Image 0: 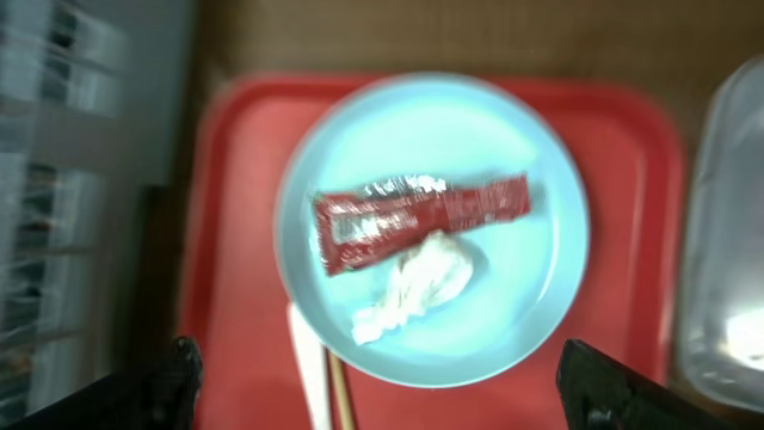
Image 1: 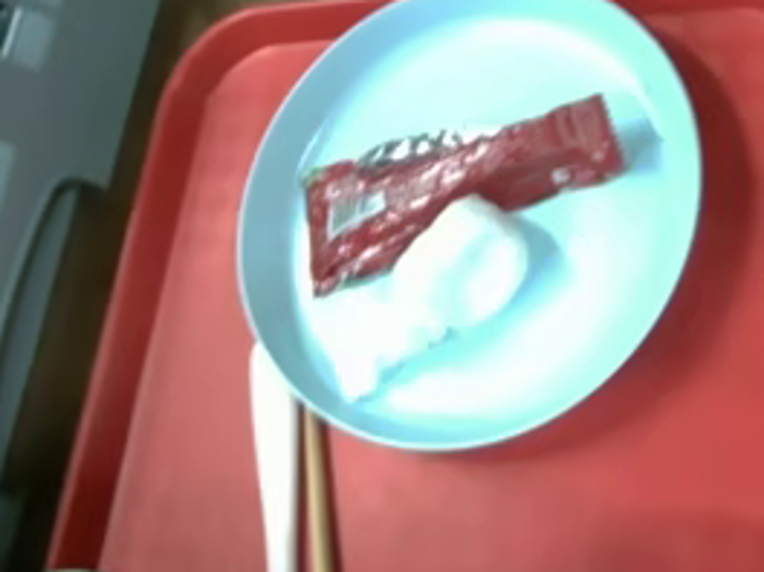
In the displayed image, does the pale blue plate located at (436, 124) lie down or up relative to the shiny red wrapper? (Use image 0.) up
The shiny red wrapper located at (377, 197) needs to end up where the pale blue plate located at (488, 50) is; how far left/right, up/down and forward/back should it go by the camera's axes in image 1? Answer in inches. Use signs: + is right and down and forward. (1.7, -2.3, 0.0)
